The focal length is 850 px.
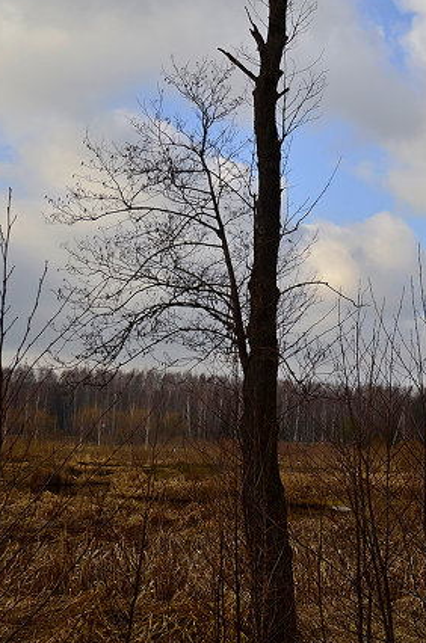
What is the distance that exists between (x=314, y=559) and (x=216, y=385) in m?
3.66

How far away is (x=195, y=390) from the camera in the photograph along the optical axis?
597cm

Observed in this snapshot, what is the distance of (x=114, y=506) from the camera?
11456mm

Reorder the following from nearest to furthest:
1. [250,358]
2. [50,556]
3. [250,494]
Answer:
[250,494] < [250,358] < [50,556]

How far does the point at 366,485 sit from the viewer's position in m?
4.78

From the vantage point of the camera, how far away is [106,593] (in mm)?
7073

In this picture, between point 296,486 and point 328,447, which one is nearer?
point 328,447

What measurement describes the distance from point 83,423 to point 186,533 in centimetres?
535

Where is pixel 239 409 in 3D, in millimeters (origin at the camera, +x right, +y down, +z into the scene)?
(185, 588, 5833)

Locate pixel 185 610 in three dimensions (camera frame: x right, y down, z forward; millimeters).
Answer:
(-198, 2196, 6843)

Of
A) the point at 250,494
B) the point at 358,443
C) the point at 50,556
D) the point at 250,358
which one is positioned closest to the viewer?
the point at 358,443

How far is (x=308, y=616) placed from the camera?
7295 mm

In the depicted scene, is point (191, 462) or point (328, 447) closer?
point (328, 447)

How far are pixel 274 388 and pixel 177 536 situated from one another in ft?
9.35

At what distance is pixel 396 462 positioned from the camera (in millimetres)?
5288

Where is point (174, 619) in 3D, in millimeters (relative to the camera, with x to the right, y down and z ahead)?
(-274, 2229, 6751)

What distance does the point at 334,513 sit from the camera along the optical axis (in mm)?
6752

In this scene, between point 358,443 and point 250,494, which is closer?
point 358,443

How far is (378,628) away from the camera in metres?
7.13

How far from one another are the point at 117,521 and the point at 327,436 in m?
4.71

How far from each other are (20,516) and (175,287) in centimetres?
401

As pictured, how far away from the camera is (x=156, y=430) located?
4.91 m

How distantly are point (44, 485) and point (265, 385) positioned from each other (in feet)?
10.1
